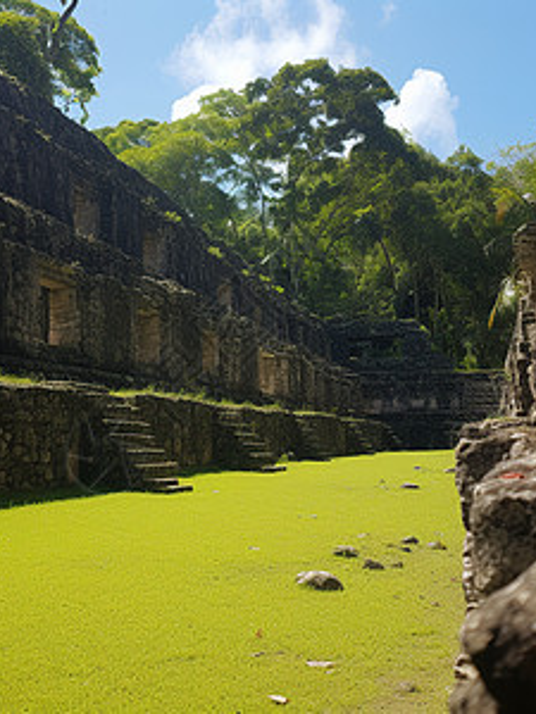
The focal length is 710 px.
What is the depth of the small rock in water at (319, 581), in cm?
421.9
